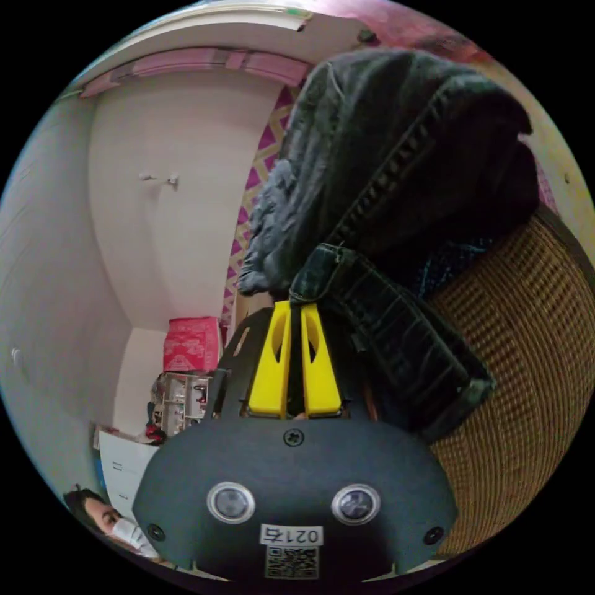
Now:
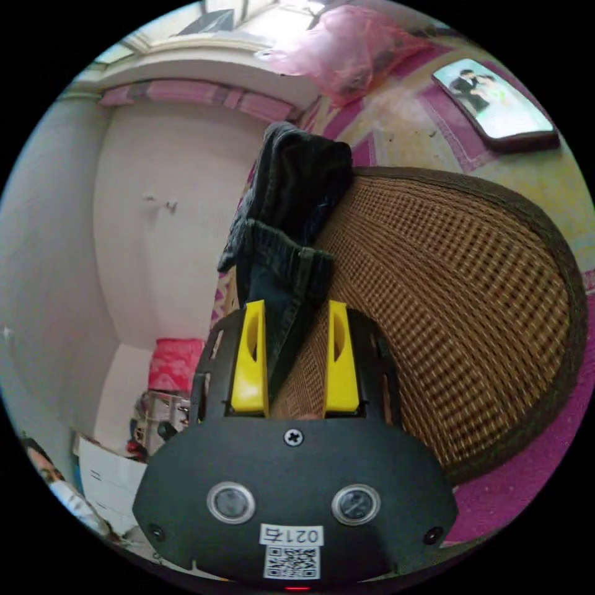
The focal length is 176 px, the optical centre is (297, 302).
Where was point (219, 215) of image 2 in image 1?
[229, 183]
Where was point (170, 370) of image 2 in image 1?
[184, 350]
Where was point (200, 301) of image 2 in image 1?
[213, 277]
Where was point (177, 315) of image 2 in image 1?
[189, 294]
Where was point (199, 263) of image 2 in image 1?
[210, 236]
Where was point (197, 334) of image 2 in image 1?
[211, 312]
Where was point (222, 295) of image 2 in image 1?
[236, 270]
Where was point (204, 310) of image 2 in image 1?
[217, 287]
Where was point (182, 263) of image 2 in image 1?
[191, 237]
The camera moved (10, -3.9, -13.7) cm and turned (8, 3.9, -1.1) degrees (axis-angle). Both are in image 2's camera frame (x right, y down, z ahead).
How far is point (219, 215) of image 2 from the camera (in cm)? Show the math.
Match in image 1: (229, 183)
Lens distortion: too large to triangulate
Depth ≈ 162.3 cm
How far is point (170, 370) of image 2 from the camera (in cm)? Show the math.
Match in image 1: (184, 350)
Lens distortion: too large to triangulate
Depth ≈ 232.4 cm
